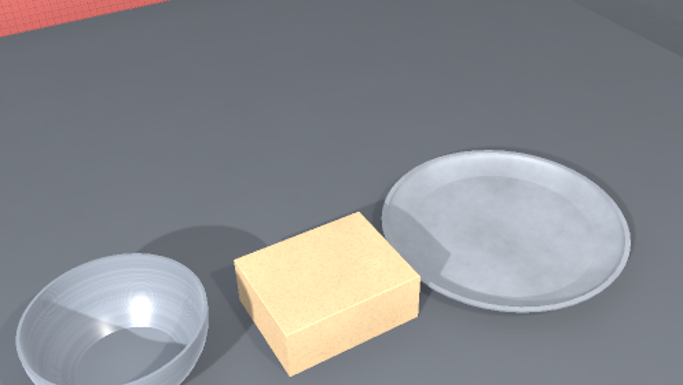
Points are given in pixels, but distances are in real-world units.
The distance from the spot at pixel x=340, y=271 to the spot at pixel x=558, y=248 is 0.210 meters.
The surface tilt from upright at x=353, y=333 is 0°.
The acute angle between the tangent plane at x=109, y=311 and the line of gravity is 37°.
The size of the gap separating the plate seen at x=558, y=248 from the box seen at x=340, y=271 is 0.013 meters.
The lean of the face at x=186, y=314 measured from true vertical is 32°.
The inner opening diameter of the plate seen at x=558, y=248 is 0.213 meters.
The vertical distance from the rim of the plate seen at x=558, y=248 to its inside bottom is 0.012 meters.
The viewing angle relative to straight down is 52°.
